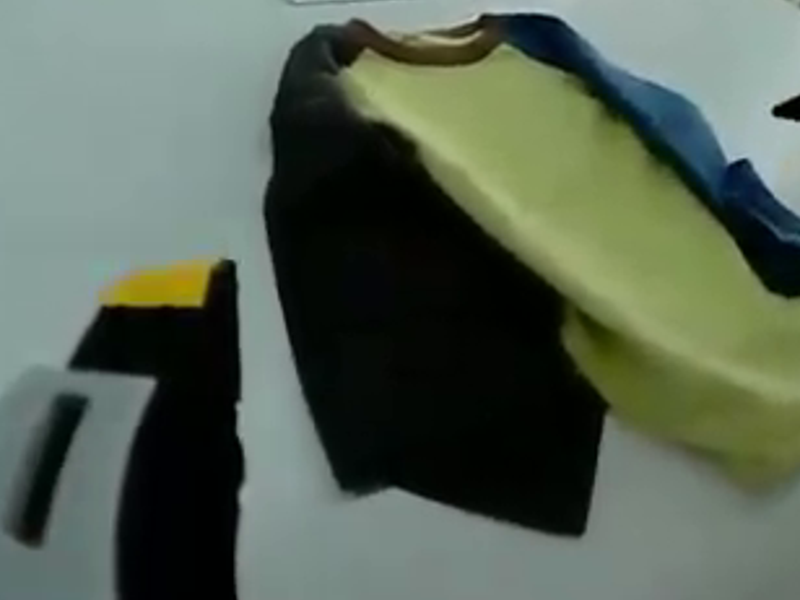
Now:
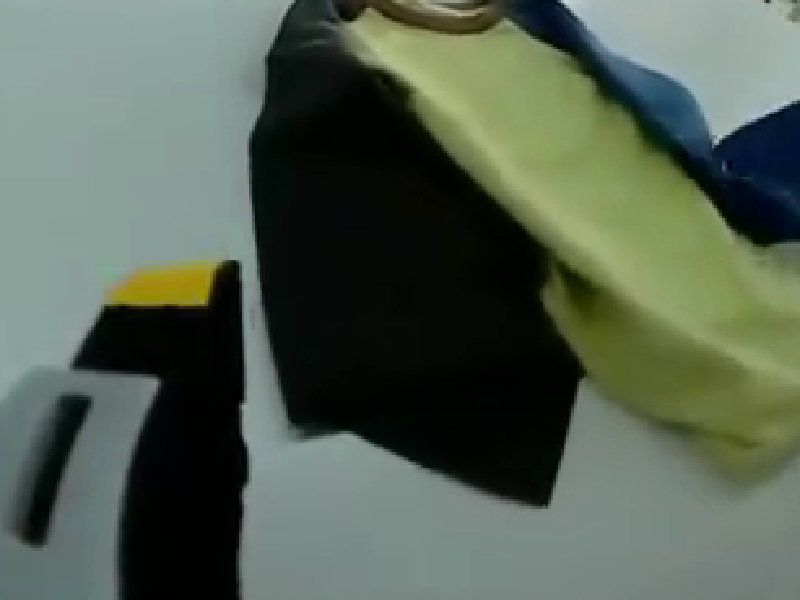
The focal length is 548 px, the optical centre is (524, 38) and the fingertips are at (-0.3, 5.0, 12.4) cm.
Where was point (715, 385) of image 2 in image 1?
[730, 409]
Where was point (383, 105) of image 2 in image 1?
[387, 161]
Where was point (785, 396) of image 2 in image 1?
[795, 412]
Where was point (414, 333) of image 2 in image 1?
[444, 388]
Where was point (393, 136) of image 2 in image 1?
[401, 191]
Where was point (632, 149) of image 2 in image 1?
[640, 173]
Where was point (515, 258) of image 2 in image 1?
[533, 303]
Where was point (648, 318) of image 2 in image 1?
[663, 354]
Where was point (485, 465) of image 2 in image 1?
[524, 506]
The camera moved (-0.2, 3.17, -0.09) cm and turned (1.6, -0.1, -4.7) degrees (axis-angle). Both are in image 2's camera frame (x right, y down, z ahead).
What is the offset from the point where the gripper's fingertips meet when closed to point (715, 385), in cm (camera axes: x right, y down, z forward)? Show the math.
Match in image 1: (730, 409)
Lens distortion: too large to triangulate
Depth: about 17.5 cm
Right of the camera: about 7.6 cm
Down from the camera: about 13.7 cm
From the fingertips = (right, down, depth) - fingertips = (7.6, 13.7, 17.5) - (-0.3, 5.0, 12.4) = (7.9, 8.7, 5.1) cm
Between the fingers? no
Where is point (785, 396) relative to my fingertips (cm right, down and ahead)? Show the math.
Match in image 1: (795, 412)
Lens distortion: too large to triangulate
Depth: about 17.0 cm
Right of the camera: about 10.7 cm
Down from the camera: about 14.7 cm
From the fingertips = (right, down, depth) - fingertips = (10.7, 14.7, 17.0) - (-0.3, 5.0, 12.4) = (11.0, 9.7, 4.6) cm
Between the fingers? no
